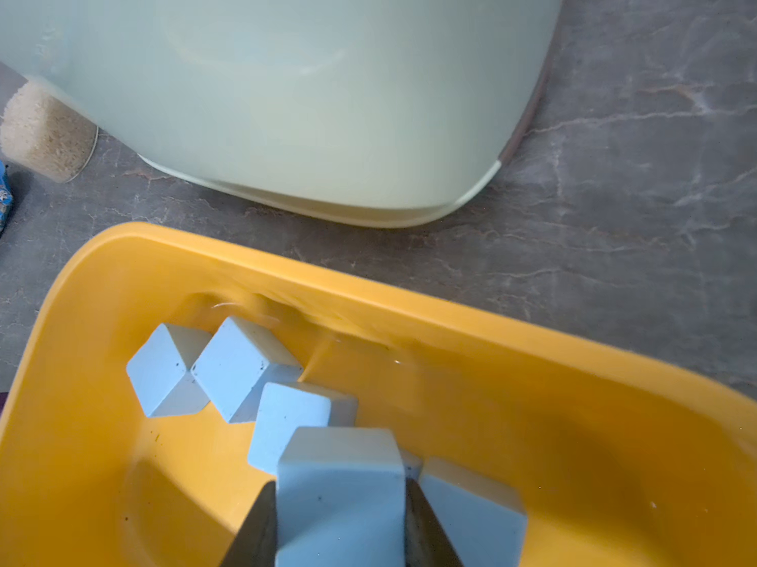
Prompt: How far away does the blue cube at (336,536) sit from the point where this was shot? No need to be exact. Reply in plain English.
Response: The blue cube at (336,536) has a depth from the camera of 0.08 m.

